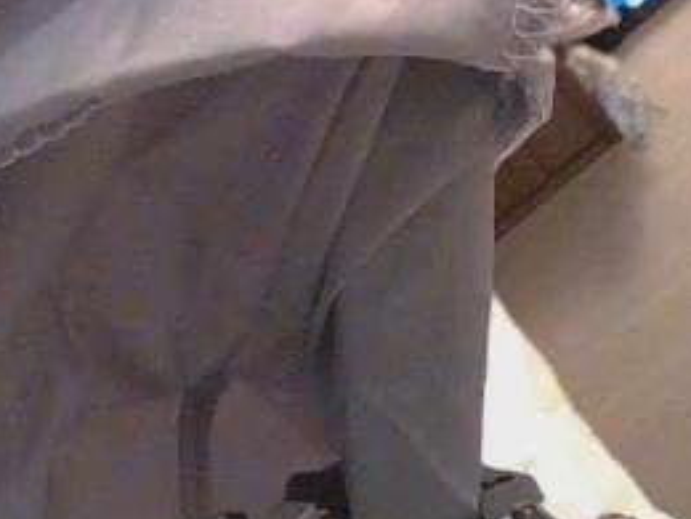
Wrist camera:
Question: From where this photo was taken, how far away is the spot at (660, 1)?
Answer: Roughly 330.7 centimeters.

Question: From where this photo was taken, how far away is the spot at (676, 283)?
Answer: Roughly 344.6 centimeters.

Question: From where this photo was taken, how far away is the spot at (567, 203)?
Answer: Roughly 349.1 centimeters.

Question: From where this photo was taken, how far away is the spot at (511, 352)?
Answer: Roughly 145.9 centimeters.

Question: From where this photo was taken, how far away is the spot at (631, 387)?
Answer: Roughly 352.9 centimeters.

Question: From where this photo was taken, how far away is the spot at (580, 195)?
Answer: Roughly 347.8 centimeters.

